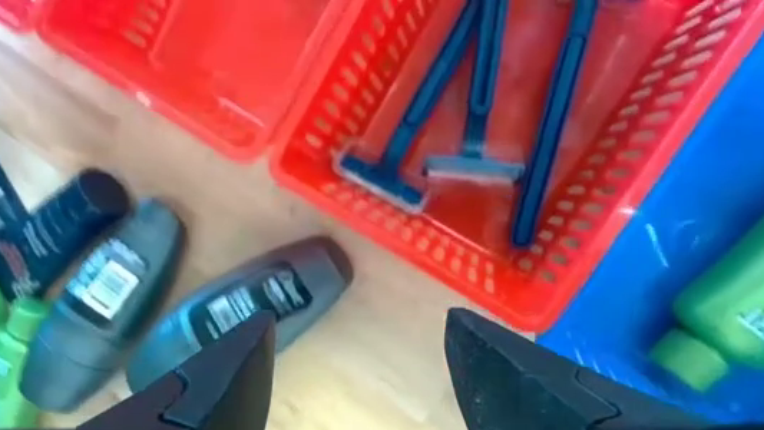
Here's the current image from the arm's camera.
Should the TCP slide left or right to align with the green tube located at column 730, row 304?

Right

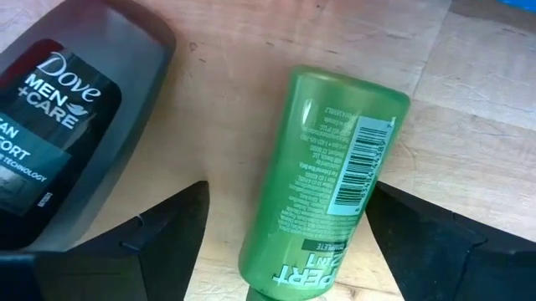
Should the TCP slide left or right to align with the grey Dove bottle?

Left

